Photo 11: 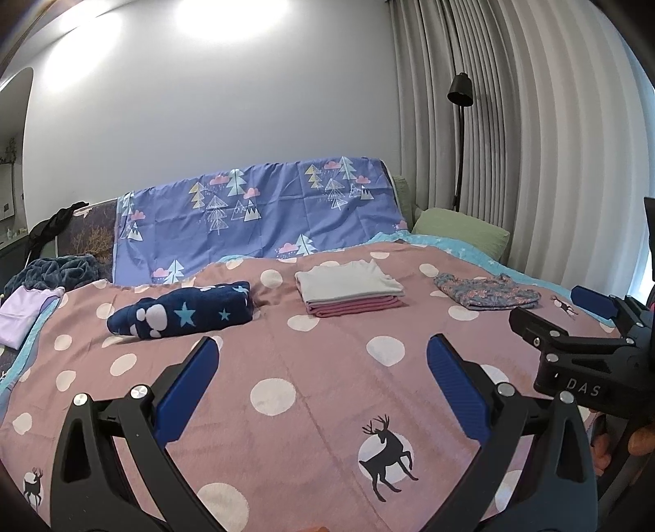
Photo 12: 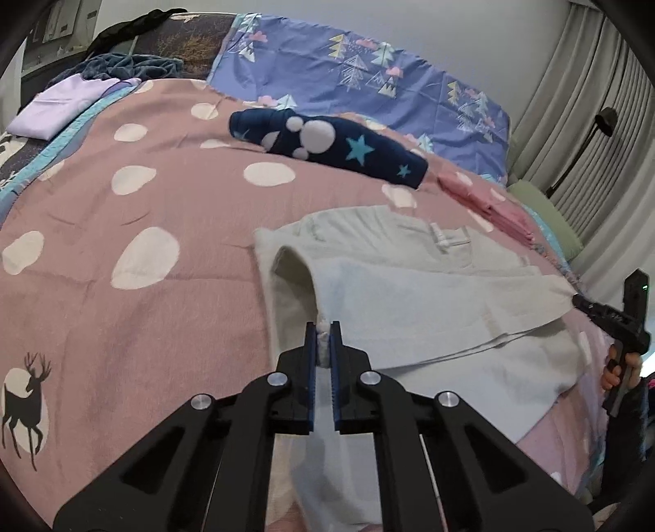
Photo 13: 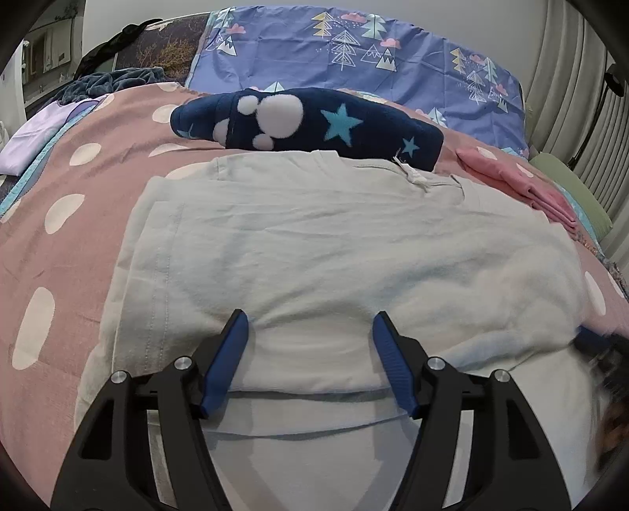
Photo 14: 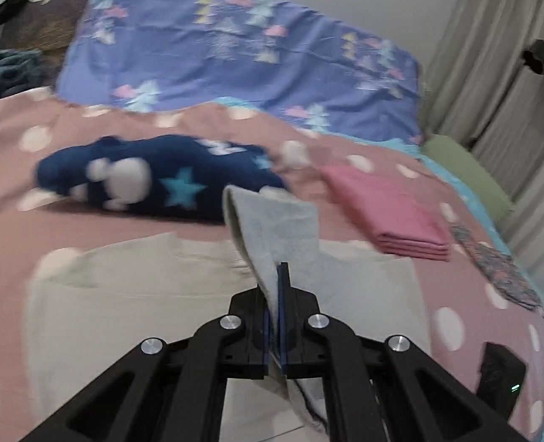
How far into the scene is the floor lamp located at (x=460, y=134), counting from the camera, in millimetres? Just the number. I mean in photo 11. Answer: 1082
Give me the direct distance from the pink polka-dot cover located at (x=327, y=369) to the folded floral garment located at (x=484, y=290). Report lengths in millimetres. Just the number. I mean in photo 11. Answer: 405
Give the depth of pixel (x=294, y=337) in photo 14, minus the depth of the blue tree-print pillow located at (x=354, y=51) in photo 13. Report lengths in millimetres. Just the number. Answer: -561
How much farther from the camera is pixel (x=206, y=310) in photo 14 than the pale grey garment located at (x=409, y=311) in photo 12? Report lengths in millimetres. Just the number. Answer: 45
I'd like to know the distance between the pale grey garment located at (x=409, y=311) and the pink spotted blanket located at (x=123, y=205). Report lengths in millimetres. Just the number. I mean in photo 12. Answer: 322
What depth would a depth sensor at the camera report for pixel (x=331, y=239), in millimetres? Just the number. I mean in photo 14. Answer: 367
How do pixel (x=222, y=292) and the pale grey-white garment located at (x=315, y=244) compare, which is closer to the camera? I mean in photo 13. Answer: pixel (x=222, y=292)
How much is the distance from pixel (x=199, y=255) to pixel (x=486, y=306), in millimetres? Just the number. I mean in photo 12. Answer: 293
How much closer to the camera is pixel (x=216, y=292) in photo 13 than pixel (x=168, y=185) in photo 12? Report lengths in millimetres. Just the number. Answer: 145
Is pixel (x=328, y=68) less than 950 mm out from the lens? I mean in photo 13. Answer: Yes
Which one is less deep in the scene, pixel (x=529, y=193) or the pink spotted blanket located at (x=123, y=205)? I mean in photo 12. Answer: pink spotted blanket located at (x=123, y=205)
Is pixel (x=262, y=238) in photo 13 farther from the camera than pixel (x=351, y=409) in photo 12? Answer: Yes
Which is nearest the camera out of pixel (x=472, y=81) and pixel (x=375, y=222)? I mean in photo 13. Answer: pixel (x=375, y=222)
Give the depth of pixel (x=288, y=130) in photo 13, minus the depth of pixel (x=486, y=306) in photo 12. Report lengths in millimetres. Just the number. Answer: 41
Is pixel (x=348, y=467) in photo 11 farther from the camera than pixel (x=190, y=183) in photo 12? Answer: No
